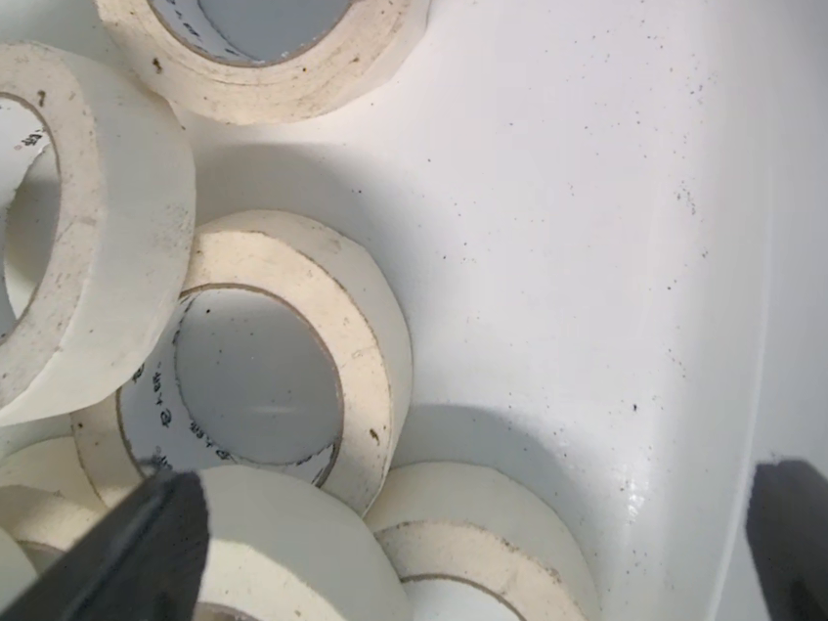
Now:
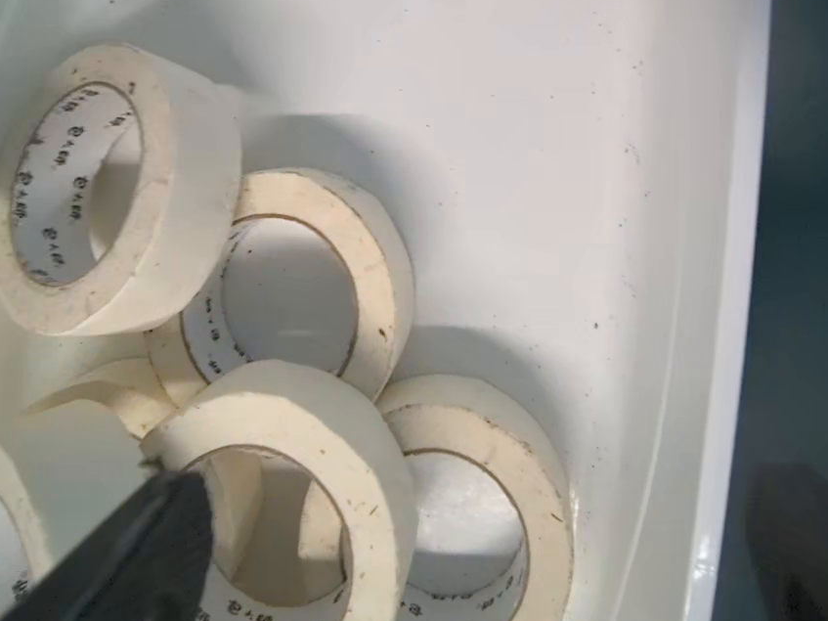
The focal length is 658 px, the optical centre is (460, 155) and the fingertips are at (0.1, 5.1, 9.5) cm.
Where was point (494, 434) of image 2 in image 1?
[513, 559]
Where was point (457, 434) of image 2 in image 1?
[468, 558]
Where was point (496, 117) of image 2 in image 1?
[515, 152]
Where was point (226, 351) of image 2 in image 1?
[180, 436]
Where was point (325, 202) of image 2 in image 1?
[299, 271]
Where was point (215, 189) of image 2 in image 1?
[162, 224]
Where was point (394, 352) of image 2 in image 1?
[388, 455]
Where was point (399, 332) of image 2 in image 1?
[394, 429]
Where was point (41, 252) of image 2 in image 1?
out of view
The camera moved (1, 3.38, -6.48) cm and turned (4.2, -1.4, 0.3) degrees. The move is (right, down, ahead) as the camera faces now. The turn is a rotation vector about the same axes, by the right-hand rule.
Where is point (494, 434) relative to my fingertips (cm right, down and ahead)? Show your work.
In image 1: (513, 559)
Lens distortion: small
Corrected for the turn = (513, 559) rotated by (-4.2, 1.4, -0.3) degrees = (535, 629)
Shift in y = 629 - 434 = 195 px
Pixels from centre = 629 - 155 = 474 px
Depth = (focal length * move down - pixels from centre * move ahead) / shift = (658 * 3.38 - 474 * (-6.48)) / 195 = (2224.04 - (-3071.52)) / 195 = 5295.56 / 195 = 27.2 cm
Right of the camera ≈ 1.4 cm
Down from the camera ≈ 10.7 cm
From the fingertips = (right, down, depth) - fingertips = (1.4, 10.7, 27.2) - (0.1, 5.1, 9.5) = (1.3, 5.6, 17.7) cm
Between the fingers? no
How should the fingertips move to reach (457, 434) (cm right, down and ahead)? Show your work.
In image 1: (468, 558)
Lens distortion: small
Corrected for the turn = (468, 558) rotated by (-4.2, 1.4, -0.3) degrees = (487, 628)
Shift in y = 628 - 434 = 194 px
Pixels from centre = 628 - 155 = 473 px
Depth = (focal length * move down - pixels from centre * move ahead) / shift = (658 * 3.38 - 473 * (-6.48)) / 194 = (2224.04 - (-3065.04)) / 194 = 5289.08 / 194 = 27.3 cm
Right of the camera ≈ -0.1 cm
Down from the camera ≈ 10.8 cm
From the fingertips = (right, down, depth) - fingertips = (-0.1, 10.8, 27.3) - (0.1, 5.1, 9.5) = (-0.2, 5.7, 17.8) cm
Between the fingers? no
